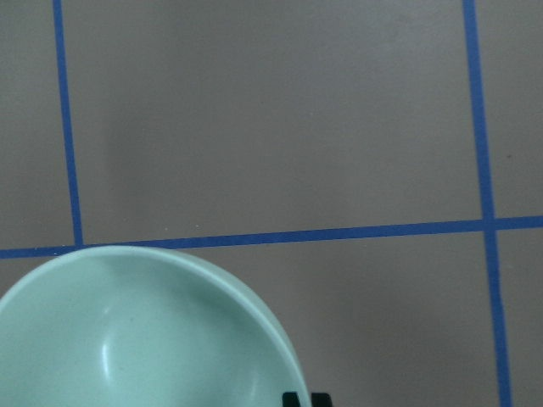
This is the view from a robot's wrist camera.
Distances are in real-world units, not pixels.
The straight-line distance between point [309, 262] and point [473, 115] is 194 millimetres.
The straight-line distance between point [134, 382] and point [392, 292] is 240 millimetres.
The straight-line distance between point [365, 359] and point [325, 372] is 39 millimetres.
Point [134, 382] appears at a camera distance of 187 millimetres.
